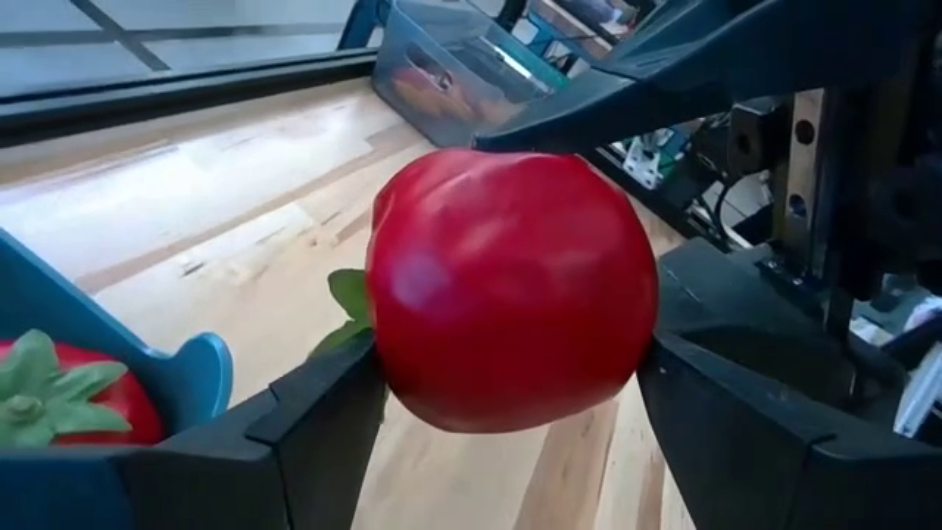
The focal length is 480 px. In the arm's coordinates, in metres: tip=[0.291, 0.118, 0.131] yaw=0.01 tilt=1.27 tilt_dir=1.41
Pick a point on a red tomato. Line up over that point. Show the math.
Red tomato: at (125, 398)
Where the gripper would land: (518, 352)
Gap right in the picture ≈ -0.084 m
Gap up in the picture ≈ 0.011 m (measured parallel to the ground, though from here the point appears below the landing spot)
Picture right, in the arm's axes = (cos(yaw), sin(yaw)) = (cos(0.01), sin(0.01)) = (1.000, 0.010)
Picture up, in the arm's axes = (-sin(yaw), cos(yaw)) = (-0.010, 1.000)
Move = gap right × picture right + gap up × picture up = -0.084 × (1.000, 0.010) + 0.011 × (-0.010, 1.000) = (-0.084, 0.010) m
Target = tip + move = (0.291, 0.118) + (-0.084, 0.010) = (0.207, 0.128) m
Length of the move = √((-0.084)² + 0.010²) = 0.085 m
Lined up to begin with (within 0.02 m)? 0.085 ≥ 0.02, so no
